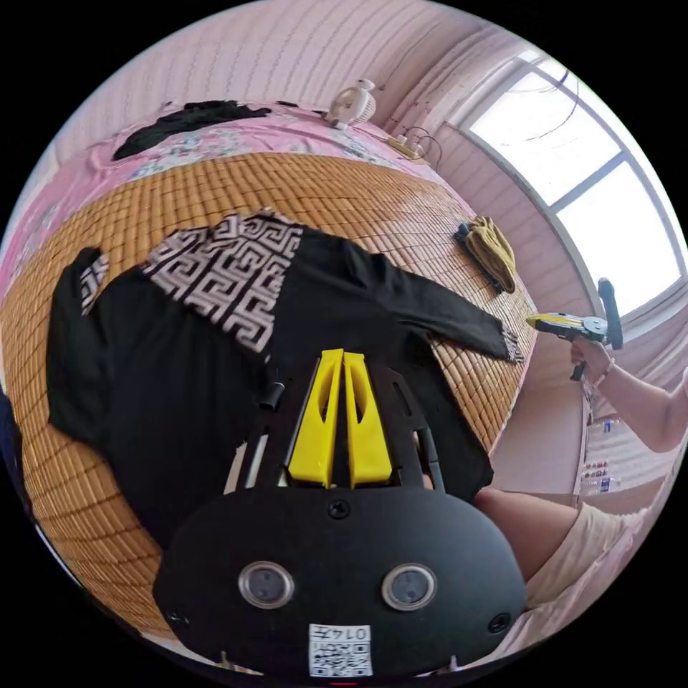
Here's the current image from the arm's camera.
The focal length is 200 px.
- What's the additional depth of the spot at (389,252) compared with the spot at (166,308)?
[1] 100 mm [2] 203 mm
- 2
- how far is the spot at (502,368) from the spot at (443,444) in real life
[1] 504 mm [2] 319 mm
- 2
- How far apart are the spot at (222,208) and the spot at (226,374) in real space, point to point?
[1] 293 mm [2] 421 mm
- 1
- For this image, determine the depth of the spot at (443,444).
[1] 71 mm [2] 278 mm [3] 141 mm
- 2
- The spot at (502,368) and the spot at (188,366): which one is nearer to the camera?
[1] the spot at (188,366) [2] the spot at (502,368)
- 1
- closest to cam between the spot at (226,374) and the spot at (222,208)?
[1] the spot at (222,208) [2] the spot at (226,374)
- 2
